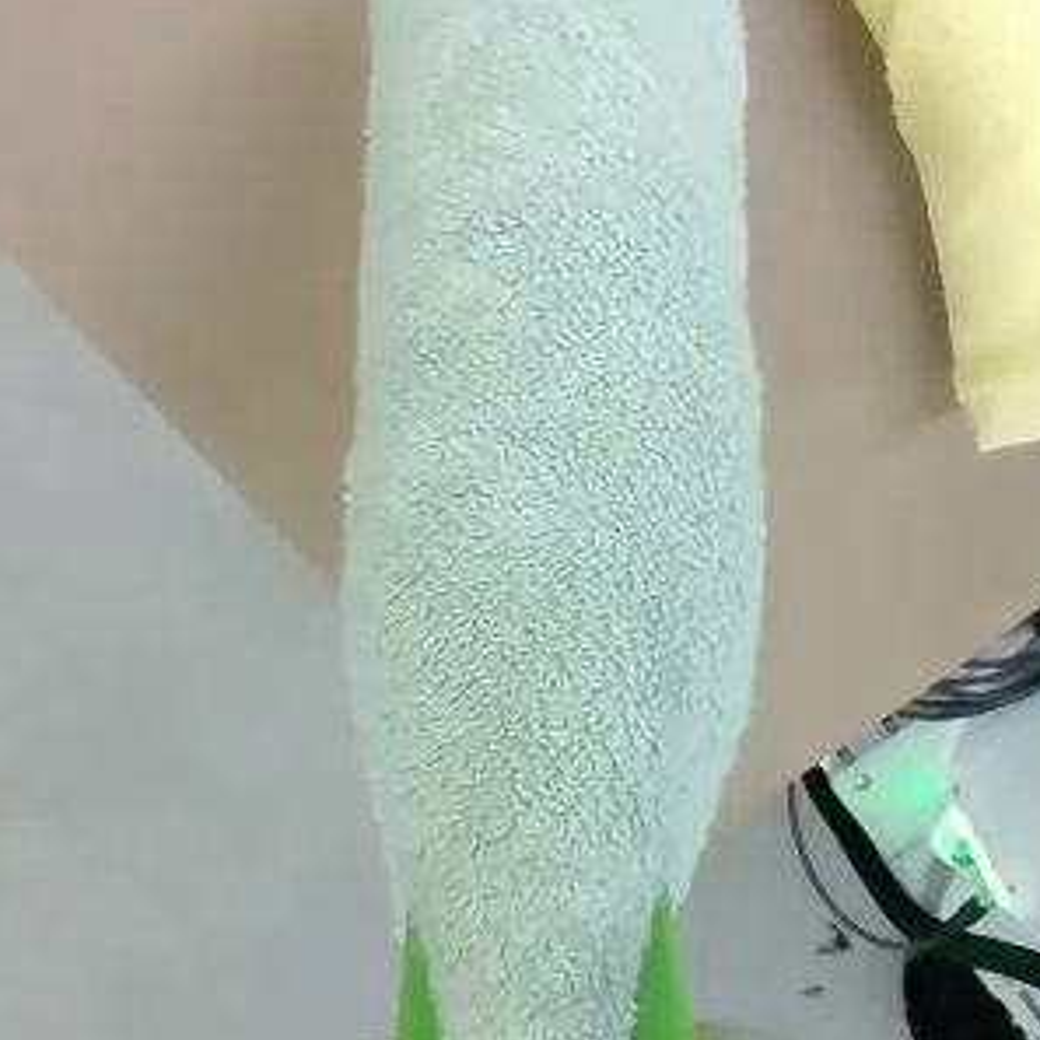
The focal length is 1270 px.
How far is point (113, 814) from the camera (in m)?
1.627
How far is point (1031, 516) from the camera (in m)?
0.460
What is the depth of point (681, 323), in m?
0.151
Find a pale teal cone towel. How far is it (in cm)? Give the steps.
Pixel: (558, 495)
Opposite edges: (344, 598), (761, 598)
Apparent size = 761 - 344 = 417 px
Physical size ≈ 5.0 cm
Depth = focal length * physical size / apparent size = 1270 * 5.0 / 417 = 15.2 cm
